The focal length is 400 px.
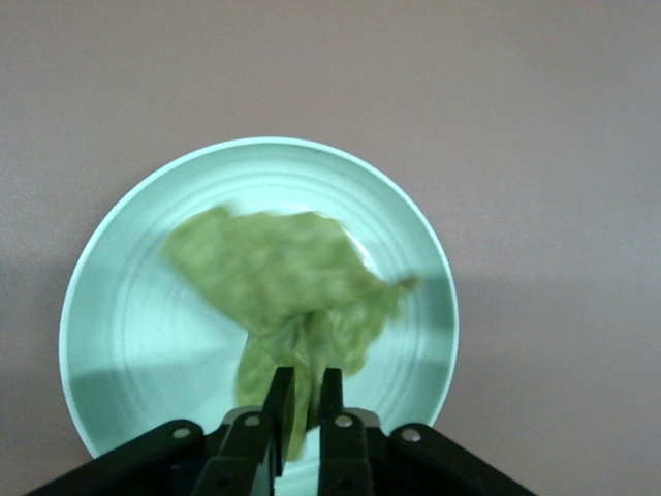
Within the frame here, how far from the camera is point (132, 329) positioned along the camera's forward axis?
198 mm

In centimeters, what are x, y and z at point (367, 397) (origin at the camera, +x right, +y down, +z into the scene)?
(1.9, 8.4, 23.2)

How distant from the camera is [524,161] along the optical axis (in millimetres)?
281

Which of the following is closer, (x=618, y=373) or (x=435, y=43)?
(x=435, y=43)

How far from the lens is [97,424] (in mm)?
180

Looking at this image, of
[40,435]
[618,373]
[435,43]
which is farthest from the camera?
[618,373]

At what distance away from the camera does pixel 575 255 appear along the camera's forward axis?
0.292m

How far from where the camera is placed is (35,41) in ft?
0.656

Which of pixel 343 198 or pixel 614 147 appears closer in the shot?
pixel 343 198

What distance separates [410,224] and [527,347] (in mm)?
133

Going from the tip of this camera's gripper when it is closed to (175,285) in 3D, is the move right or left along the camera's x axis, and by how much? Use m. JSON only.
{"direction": "left", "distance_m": 0.071}

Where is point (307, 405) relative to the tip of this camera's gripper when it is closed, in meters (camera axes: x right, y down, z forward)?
(0.000, -0.001, -0.005)

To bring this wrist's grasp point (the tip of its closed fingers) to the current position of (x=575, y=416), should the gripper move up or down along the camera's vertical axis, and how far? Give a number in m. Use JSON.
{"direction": "down", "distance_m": 0.058}

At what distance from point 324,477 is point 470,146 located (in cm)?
23.7

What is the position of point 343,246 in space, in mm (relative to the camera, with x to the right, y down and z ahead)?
(5, -3, 219)

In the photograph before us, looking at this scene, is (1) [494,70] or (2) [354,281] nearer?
(2) [354,281]

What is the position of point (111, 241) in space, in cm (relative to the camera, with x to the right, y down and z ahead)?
(-10.4, -0.5, 18.5)

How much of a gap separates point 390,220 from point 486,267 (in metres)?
0.086

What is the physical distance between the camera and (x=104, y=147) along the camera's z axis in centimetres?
20.8

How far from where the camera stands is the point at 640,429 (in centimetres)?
30.7

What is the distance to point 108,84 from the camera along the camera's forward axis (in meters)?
0.209

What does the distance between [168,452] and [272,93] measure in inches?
7.62

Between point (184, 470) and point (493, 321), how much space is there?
223mm

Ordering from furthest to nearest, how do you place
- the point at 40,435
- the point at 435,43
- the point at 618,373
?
the point at 618,373, the point at 435,43, the point at 40,435

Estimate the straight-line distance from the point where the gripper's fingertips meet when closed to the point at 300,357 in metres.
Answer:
0.028

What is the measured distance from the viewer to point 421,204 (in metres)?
0.258

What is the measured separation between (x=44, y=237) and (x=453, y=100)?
253 mm
